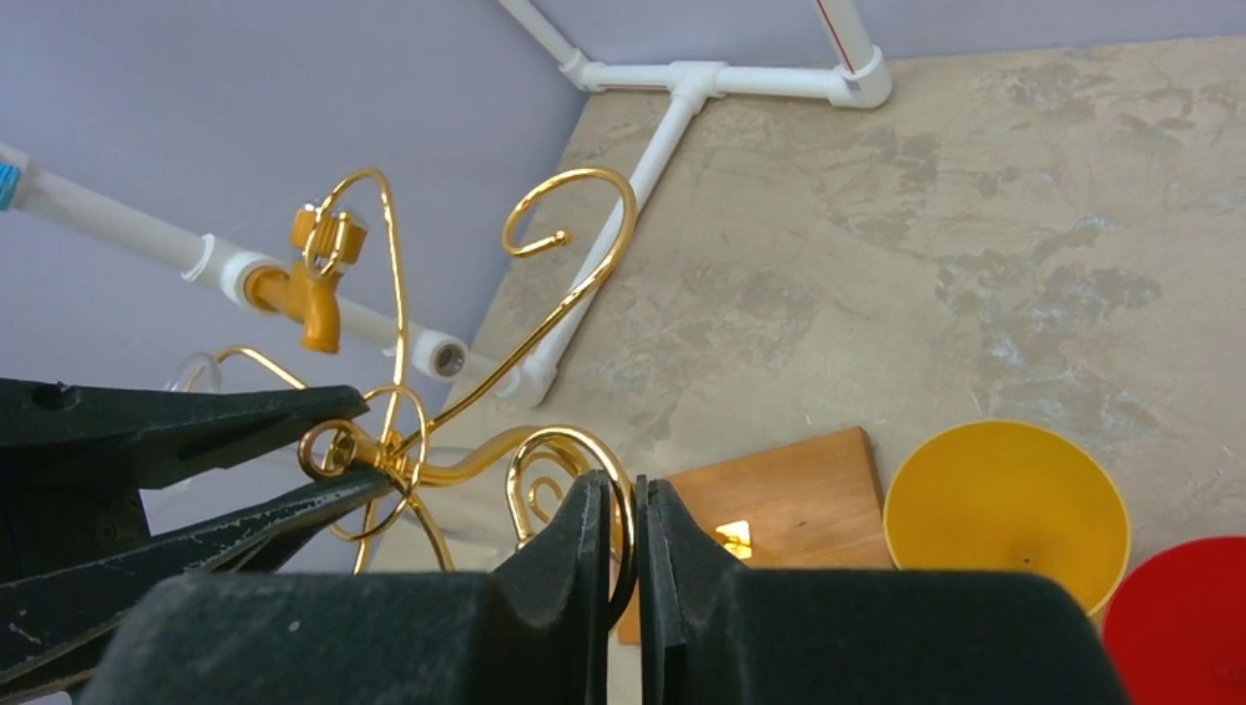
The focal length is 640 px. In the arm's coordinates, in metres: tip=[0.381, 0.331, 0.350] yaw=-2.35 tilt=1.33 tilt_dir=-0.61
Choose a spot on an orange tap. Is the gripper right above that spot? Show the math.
Orange tap: at (291, 293)
Spot straight below the gripper: (938, 600)
Error right in the picture ≈ -0.250 m
Error up in the picture ≈ 0.155 m
Picture right, in the arm's axes = (cos(yaw), sin(yaw)) = (cos(-2.35), sin(-2.35)) = (-0.703, -0.711)
Picture up, in the arm's axes = (-sin(yaw), cos(yaw)) = (0.711, -0.703)
Move = error right × picture right + error up × picture up = -0.250 × (-0.703, -0.711) + 0.155 × (0.711, -0.703) = (0.286, 0.069) m
New position = tip + move = (0.381, 0.331) + (0.286, 0.069) = (0.667, 0.400) m
Length of the move = √(0.286² + 0.069²) = 0.294 m
Lined up (within 0.02 m)? 0.294 ≥ 0.02, so no
